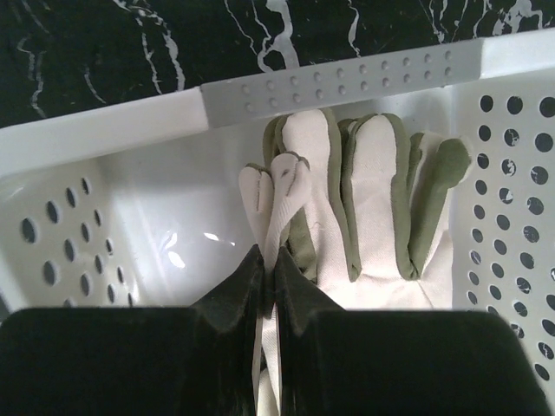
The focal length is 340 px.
measured distance the spot at (274, 192) to the spot at (120, 264) (millimetres):
84
measured distance the spot at (101, 272) to the spot at (55, 158) (millimetres):
72
measured distance the spot at (212, 307) to the spot at (492, 241) (millimetres):
169
estimated depth of the spot at (274, 192) (millimetres):
146
the spot at (101, 272) z-depth (millimetres):
142
farther from lens, the spot at (55, 158) or the spot at (492, 241):
spot at (492, 241)
the spot at (212, 307) range from camera (millimetres):
81
